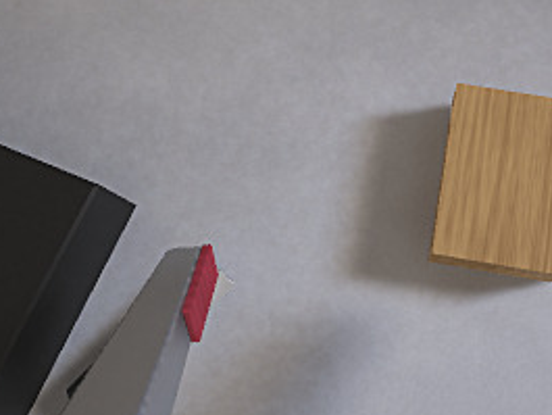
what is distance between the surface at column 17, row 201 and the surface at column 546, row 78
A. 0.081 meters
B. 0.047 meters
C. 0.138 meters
C. 0.138 meters
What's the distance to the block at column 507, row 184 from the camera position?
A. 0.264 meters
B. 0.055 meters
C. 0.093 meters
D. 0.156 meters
D. 0.156 meters
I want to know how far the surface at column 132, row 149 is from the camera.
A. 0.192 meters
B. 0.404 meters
A. 0.192 meters
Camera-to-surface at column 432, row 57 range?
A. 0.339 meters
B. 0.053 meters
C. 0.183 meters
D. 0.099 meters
C. 0.183 meters
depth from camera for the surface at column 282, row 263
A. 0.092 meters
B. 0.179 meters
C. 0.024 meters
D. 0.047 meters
B. 0.179 meters
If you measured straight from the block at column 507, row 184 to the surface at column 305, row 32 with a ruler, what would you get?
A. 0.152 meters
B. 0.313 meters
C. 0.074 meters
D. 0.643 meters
C. 0.074 meters
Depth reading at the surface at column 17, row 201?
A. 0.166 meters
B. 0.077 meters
A. 0.166 meters
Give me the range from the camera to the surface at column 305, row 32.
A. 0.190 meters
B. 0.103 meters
A. 0.190 meters
